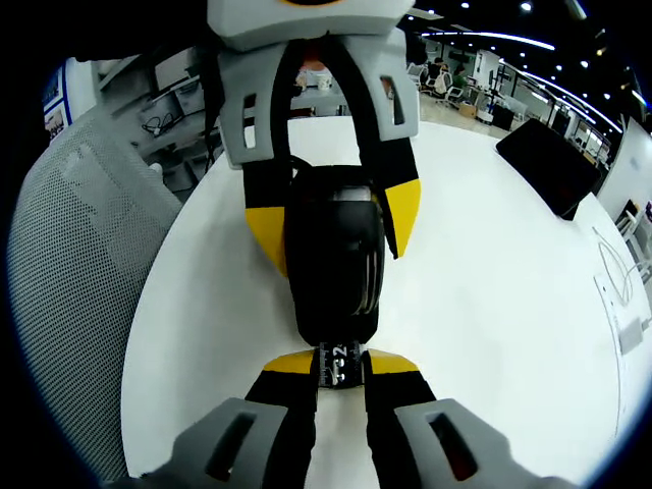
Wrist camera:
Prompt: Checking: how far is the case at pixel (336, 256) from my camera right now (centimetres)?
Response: 8.1 cm

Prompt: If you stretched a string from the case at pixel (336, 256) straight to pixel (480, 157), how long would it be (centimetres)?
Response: 38.1 cm

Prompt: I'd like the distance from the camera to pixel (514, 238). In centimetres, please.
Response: 17.8 cm

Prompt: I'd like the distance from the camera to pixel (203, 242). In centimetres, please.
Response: 18.3 cm

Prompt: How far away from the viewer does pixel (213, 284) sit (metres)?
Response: 0.155 m

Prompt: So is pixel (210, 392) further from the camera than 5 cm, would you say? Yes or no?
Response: yes

